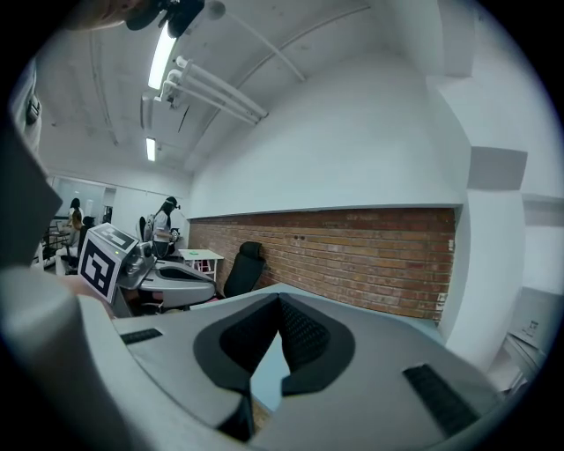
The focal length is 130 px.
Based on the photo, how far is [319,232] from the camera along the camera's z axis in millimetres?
962

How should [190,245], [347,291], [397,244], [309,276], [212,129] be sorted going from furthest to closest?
[190,245]
[212,129]
[309,276]
[347,291]
[397,244]

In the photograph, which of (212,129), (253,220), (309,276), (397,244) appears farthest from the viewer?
(212,129)

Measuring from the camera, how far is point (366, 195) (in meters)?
0.672

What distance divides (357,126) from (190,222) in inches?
169.53

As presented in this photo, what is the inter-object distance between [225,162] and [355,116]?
2.021 metres

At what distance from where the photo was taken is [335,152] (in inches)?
32.34

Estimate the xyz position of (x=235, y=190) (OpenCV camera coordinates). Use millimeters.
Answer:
(-608, -442, 1645)

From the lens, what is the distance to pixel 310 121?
98.6 centimetres

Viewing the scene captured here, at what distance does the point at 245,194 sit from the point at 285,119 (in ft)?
3.104

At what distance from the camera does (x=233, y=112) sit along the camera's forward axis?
1366 millimetres

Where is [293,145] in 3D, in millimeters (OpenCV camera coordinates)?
(102, -706, 1082)

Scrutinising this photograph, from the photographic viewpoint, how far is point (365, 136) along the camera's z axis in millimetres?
679

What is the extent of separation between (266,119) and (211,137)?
1578mm

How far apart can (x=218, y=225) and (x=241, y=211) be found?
3.045ft

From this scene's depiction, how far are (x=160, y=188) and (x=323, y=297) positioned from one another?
4.734 m

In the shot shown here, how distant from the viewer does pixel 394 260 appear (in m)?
0.612

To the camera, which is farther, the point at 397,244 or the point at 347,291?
the point at 347,291

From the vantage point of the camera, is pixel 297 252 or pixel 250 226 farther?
pixel 250 226

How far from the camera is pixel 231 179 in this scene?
1.781 meters

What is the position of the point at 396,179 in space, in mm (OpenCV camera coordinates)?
(606, -243, 561)

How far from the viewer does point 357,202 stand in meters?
0.705

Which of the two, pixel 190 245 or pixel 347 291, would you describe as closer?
pixel 347 291
